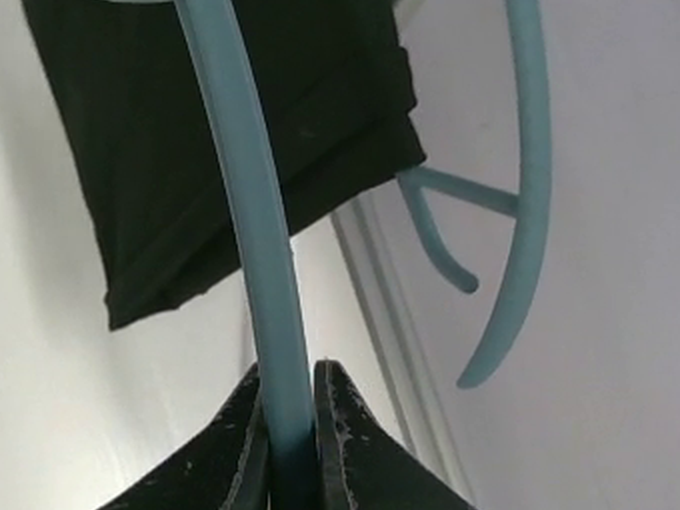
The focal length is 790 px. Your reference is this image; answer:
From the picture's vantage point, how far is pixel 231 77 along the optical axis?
0.110 meters

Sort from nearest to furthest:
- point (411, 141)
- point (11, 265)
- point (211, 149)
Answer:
point (411, 141) < point (211, 149) < point (11, 265)

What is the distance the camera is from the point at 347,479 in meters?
0.089

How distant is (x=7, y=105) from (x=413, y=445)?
369 mm

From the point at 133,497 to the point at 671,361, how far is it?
39.7cm

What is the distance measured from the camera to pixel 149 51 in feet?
1.078

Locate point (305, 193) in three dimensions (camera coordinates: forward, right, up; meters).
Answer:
(0.284, -0.013, 0.022)

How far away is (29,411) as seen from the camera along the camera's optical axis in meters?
0.471

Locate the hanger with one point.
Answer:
(211, 81)

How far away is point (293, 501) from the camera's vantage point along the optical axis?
0.327ft

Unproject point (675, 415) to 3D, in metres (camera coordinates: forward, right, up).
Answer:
(0.430, 0.182, -0.087)

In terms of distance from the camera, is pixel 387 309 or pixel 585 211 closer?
pixel 585 211

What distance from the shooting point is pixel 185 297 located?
373 millimetres

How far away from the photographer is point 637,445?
458 mm

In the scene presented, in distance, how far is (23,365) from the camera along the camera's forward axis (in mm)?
477

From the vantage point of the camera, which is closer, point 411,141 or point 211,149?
point 411,141

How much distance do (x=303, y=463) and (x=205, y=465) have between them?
0.042ft

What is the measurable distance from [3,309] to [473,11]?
1.151 ft
